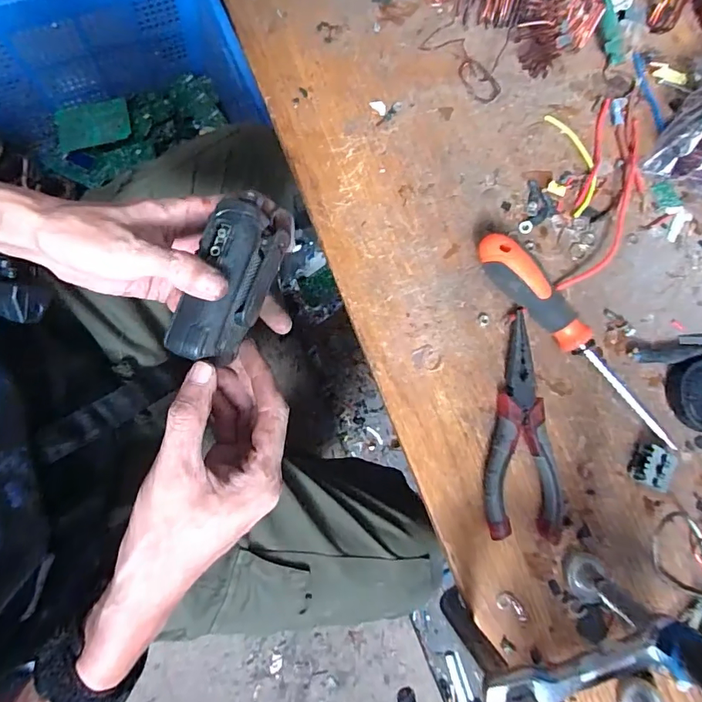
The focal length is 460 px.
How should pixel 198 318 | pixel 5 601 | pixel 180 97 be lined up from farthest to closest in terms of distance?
pixel 180 97
pixel 5 601
pixel 198 318

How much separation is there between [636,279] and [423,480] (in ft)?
0.775

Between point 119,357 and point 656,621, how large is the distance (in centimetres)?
45.7

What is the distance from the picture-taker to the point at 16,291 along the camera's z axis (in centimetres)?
29.7

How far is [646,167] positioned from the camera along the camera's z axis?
382mm

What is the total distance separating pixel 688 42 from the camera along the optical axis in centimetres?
41.9

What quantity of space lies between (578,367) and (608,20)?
300 mm

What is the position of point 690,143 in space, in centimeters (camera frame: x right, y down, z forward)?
(26.6, -16.6, 36.6)

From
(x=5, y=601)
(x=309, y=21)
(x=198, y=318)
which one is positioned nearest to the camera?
(x=198, y=318)

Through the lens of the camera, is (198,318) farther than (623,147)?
No

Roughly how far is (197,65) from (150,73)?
107mm

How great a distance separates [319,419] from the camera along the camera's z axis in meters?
1.054

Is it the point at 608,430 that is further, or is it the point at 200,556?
the point at 608,430

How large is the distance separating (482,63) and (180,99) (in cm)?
83.3

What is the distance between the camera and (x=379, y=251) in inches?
14.13

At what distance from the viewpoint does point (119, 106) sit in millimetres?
916

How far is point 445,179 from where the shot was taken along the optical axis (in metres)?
0.372

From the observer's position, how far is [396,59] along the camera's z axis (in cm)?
37.9

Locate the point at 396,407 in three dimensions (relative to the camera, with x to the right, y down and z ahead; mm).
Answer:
(32, 39, 348)

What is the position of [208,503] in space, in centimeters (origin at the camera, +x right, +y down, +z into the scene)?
(-7.8, 8.0, 25.4)

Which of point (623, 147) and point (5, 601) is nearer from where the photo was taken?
point (5, 601)

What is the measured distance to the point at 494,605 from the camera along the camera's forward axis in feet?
1.121

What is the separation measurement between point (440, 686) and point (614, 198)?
1034 millimetres
